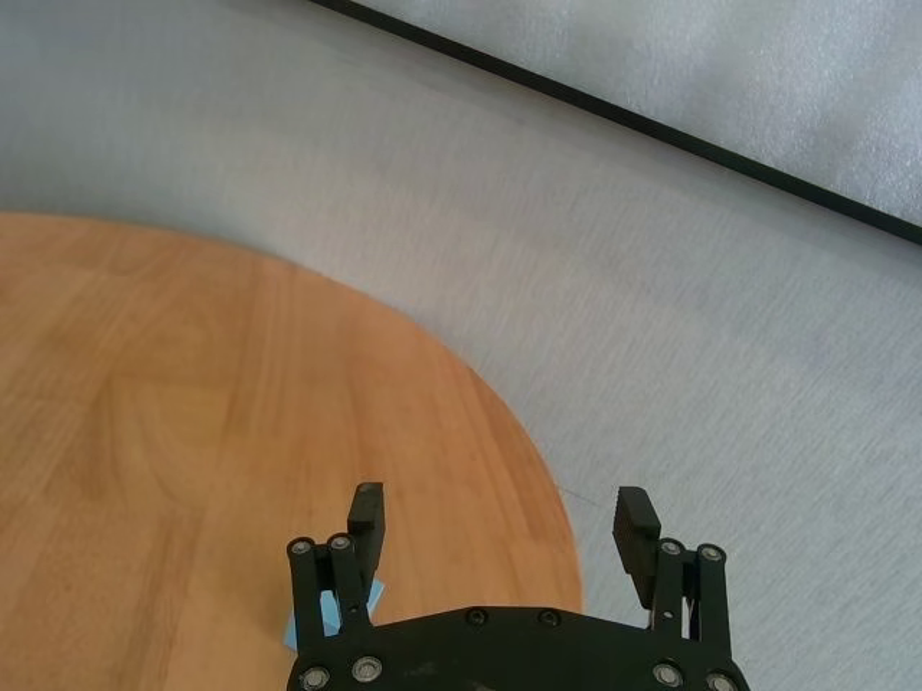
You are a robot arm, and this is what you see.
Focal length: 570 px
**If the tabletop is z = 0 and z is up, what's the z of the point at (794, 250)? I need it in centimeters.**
19.7 centimetres

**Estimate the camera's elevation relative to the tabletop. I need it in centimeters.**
25.3 centimetres

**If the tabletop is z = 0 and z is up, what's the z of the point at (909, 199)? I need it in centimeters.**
26.1 centimetres

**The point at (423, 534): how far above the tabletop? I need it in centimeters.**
0.0 centimetres

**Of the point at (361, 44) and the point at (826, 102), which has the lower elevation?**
The point at (361, 44)

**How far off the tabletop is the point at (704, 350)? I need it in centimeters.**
8.7 centimetres

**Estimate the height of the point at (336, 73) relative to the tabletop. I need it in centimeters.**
19.0 centimetres

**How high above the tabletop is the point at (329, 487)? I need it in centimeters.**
0.0 centimetres

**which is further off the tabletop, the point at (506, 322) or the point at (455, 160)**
The point at (455, 160)

